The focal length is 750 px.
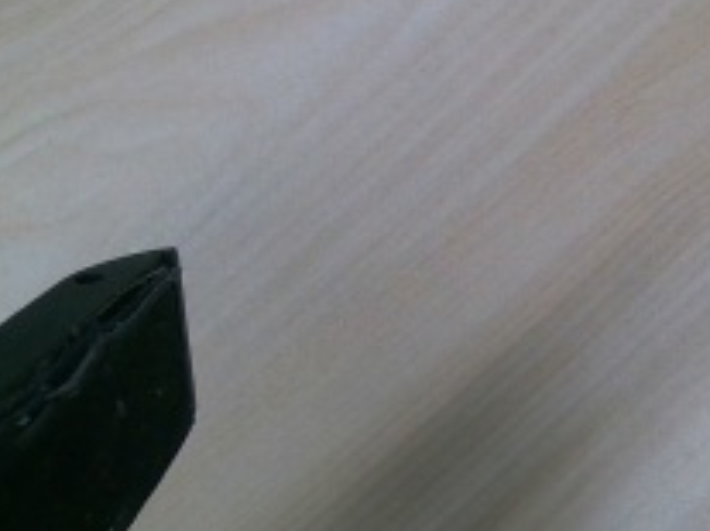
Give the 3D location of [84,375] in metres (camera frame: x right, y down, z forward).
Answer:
(-0.025, 0.010, 0.075)

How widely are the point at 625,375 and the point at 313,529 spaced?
0.232ft

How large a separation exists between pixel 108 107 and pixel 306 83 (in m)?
0.04

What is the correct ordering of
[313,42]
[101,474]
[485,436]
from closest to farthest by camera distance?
[101,474]
[485,436]
[313,42]

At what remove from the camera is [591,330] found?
6.09 inches

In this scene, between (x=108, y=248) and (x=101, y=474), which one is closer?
(x=101, y=474)

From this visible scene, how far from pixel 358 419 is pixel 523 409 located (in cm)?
3.4

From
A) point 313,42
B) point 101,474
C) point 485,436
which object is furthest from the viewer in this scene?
point 313,42

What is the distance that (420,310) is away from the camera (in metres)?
0.16

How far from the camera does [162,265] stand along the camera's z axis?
0.09 metres

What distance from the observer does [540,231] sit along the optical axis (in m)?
0.16

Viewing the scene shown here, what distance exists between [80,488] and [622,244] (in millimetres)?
120

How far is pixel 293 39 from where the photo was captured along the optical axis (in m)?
0.17

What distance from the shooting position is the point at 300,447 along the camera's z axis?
0.511ft

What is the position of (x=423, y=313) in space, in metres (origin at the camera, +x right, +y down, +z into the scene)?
(0.015, 0.010, 0.159)

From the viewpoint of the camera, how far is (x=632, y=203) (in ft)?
0.52

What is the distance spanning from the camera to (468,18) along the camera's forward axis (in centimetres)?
17.2

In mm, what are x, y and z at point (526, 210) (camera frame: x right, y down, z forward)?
(38, -12, 162)

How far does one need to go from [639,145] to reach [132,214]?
0.11 meters

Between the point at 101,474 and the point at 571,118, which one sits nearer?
the point at 101,474

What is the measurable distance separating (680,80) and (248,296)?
11.0 cm

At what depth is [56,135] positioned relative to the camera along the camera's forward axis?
175 millimetres

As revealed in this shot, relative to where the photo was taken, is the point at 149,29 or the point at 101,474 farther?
the point at 149,29
